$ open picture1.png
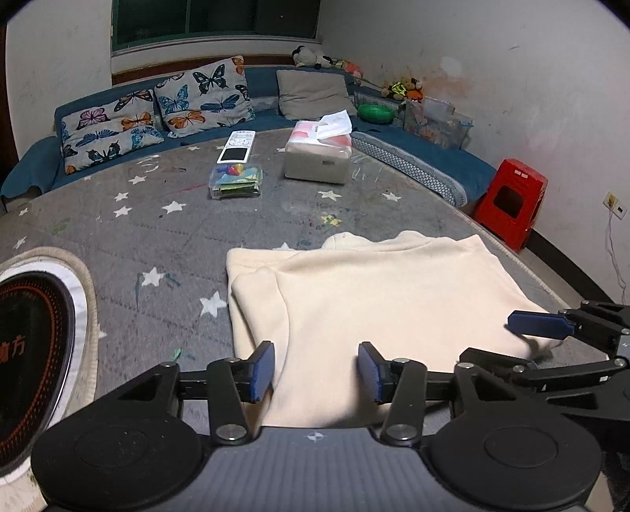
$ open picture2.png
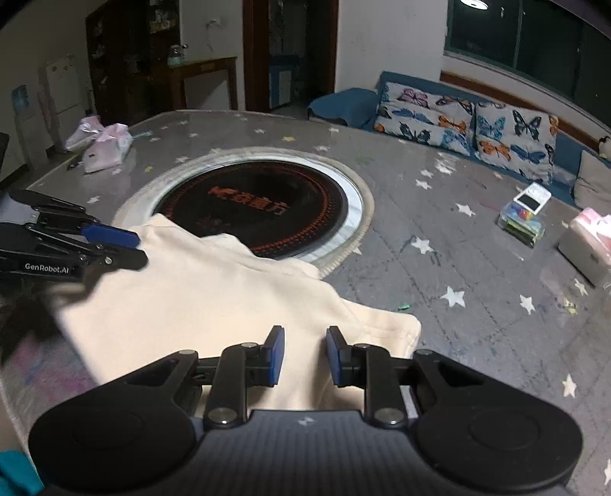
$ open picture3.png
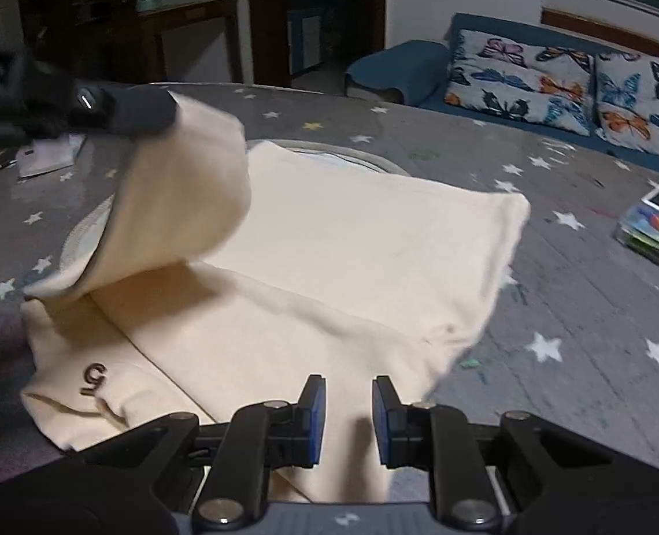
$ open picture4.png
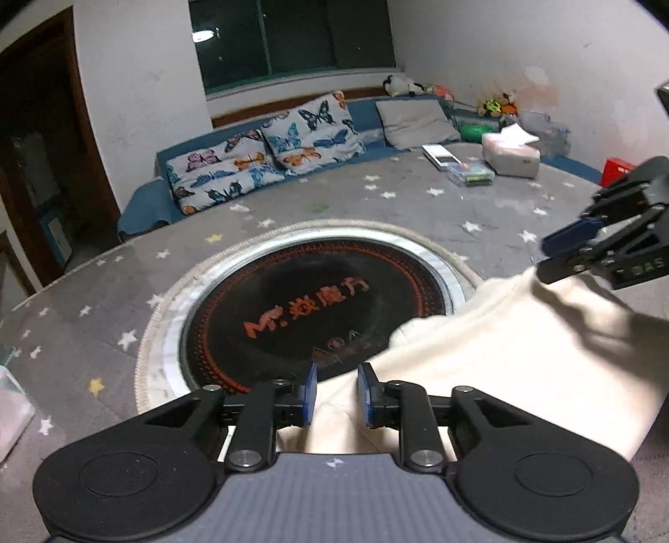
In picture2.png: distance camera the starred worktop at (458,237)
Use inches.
11.3 inches
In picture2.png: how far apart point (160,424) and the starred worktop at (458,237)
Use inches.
12.6 inches
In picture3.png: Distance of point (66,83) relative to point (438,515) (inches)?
5.4 inches
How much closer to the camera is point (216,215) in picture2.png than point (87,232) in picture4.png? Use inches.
94.5 inches
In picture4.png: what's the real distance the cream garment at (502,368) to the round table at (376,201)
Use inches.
12.2 inches
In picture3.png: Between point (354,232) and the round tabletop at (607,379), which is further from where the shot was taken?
point (354,232)
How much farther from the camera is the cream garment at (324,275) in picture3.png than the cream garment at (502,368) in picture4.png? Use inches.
4.8 inches
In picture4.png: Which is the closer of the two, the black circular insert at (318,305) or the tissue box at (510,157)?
the black circular insert
